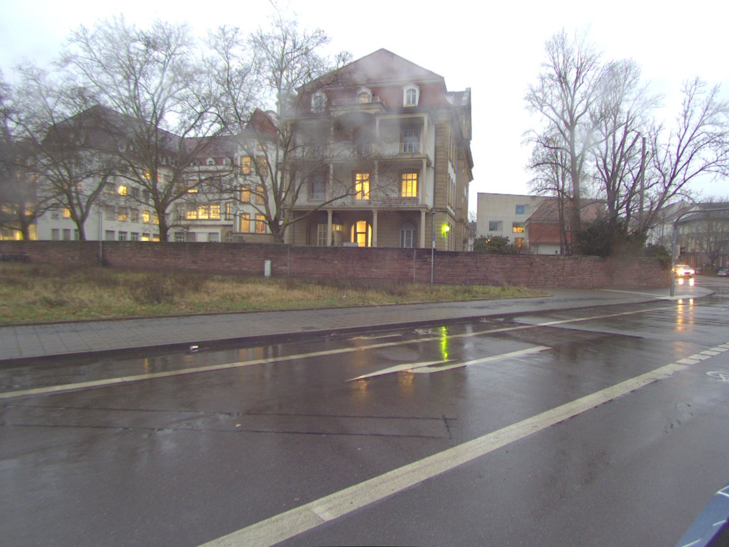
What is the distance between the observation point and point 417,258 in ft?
100

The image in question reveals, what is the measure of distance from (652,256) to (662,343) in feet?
100

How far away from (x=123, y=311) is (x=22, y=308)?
6.35 ft

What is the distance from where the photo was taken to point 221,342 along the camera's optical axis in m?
8.68

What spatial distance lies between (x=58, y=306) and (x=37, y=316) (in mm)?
1184

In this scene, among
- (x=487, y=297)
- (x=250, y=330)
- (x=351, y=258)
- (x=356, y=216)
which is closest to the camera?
(x=250, y=330)

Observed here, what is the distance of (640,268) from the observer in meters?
34.4

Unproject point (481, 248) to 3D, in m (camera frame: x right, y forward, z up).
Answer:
(8.03, 30.87, 1.68)

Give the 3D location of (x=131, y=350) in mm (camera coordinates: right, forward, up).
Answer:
(-3918, 7678, -1243)

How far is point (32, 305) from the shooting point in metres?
10.5

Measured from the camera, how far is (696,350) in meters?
8.69

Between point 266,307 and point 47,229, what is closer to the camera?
point 266,307

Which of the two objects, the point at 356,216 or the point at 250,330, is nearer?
the point at 250,330

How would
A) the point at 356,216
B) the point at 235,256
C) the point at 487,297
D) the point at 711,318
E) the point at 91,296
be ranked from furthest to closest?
the point at 356,216
the point at 235,256
the point at 487,297
the point at 711,318
the point at 91,296

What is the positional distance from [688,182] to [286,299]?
109 ft

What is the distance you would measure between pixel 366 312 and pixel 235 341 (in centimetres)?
492

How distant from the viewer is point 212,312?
37.7 ft

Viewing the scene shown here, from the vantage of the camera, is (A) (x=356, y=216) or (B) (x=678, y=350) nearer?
(B) (x=678, y=350)

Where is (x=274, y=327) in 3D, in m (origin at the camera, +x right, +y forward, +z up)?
(-1.98, 10.05, -1.14)

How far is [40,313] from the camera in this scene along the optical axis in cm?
981

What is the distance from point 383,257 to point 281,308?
61.7ft

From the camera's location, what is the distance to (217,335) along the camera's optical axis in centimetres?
881

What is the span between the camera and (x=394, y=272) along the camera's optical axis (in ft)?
102
